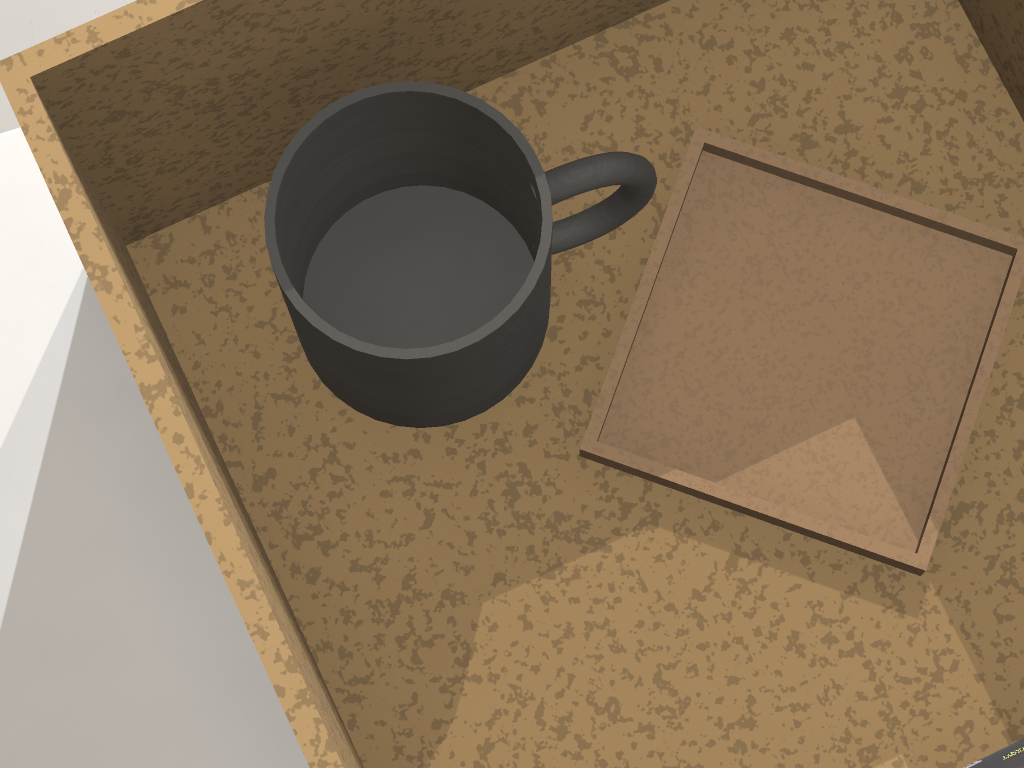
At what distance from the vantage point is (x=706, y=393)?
83.2 centimetres

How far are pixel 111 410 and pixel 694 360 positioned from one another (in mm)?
189

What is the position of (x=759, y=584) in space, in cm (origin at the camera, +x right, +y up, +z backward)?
(7.9, -6.4, -82.2)

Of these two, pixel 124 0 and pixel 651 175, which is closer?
pixel 651 175

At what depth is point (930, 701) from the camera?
2.670ft

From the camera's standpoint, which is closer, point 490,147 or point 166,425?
point 166,425

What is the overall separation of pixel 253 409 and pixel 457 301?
7.5cm

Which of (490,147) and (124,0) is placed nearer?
(490,147)

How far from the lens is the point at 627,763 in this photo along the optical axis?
81.0 cm

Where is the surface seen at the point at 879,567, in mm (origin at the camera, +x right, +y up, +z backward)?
(117, -58, -823)

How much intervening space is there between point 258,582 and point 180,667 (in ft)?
0.575

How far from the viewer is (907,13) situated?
86.3cm

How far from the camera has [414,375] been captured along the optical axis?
758mm

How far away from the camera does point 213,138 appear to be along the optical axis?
0.790 meters

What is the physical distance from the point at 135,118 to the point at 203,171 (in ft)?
0.229

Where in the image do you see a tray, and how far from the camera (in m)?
(807,351), 0.835 m

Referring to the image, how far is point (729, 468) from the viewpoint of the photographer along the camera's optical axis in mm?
827

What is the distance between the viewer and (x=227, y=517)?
2.161 feet
